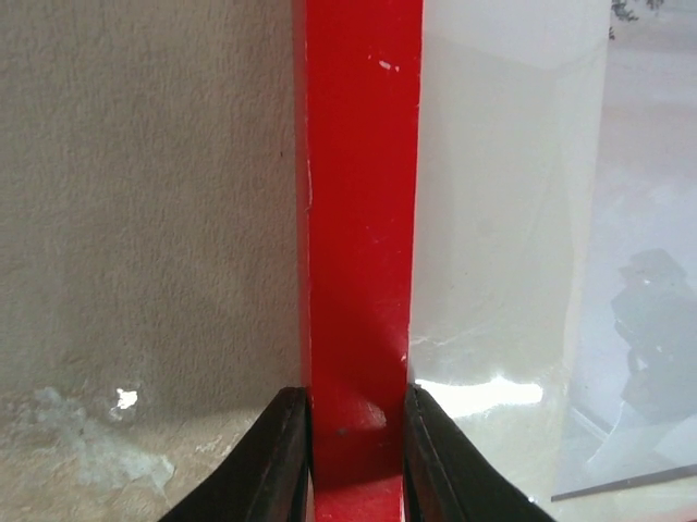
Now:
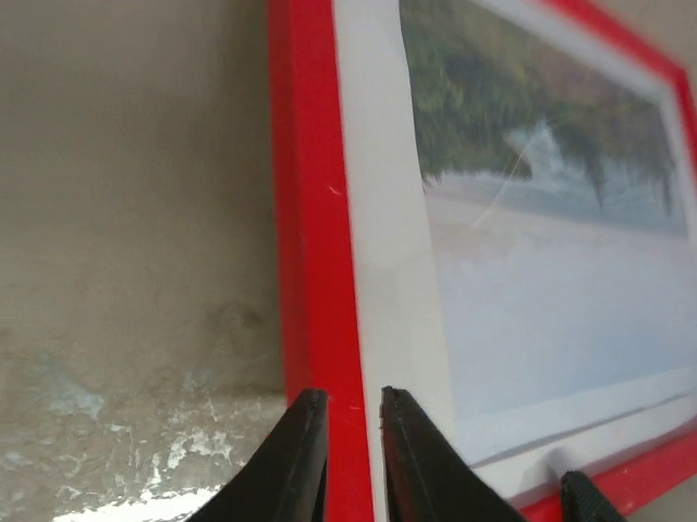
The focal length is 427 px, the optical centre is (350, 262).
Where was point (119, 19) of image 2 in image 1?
out of view
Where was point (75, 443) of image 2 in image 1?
out of view
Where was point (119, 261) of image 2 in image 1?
[170, 203]
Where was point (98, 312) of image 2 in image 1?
[141, 311]
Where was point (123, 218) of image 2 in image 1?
[169, 101]
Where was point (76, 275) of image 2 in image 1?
[87, 237]
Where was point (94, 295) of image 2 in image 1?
[128, 277]
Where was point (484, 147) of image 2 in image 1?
out of view
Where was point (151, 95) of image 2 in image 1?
out of view
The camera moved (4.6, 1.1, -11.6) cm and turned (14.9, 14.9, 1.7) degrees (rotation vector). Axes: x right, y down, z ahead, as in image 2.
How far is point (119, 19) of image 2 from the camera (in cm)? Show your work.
Same point in image 1: out of view, so can't triangulate
Depth by eye ≈ 19.2 cm
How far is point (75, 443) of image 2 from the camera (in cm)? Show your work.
Same point in image 1: out of view, so can't triangulate
Depth by eye ≈ 18.2 cm
